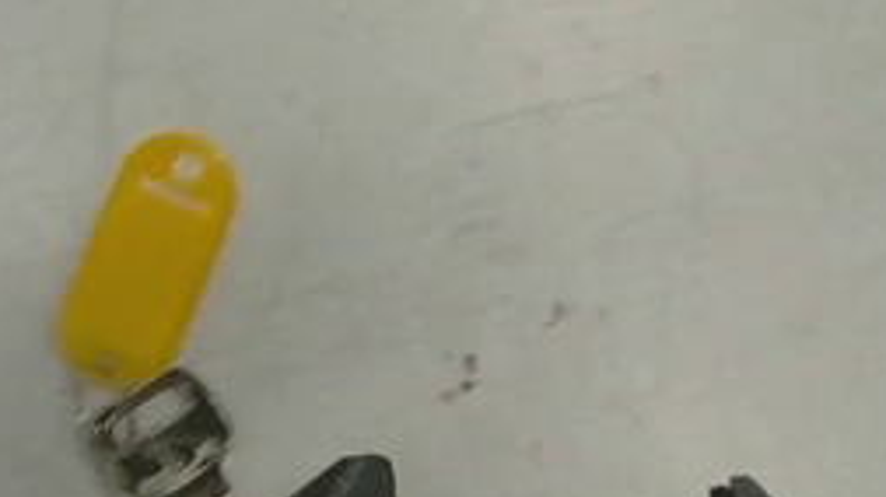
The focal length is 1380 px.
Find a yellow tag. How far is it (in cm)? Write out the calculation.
Position in the image: (159, 232)
Opposite edges: (102, 378), (198, 137)
Apparent size = sqrt((198 - 102)**2 + (378 - 137)**2) = 259 px
Real size ~ 4.8 cm
Depth = focal length * real size / apparent size = 1380 * 4.8 / 259 = 25.6 cm
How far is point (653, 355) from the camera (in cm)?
31.0
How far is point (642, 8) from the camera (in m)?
0.308
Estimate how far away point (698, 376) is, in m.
0.316
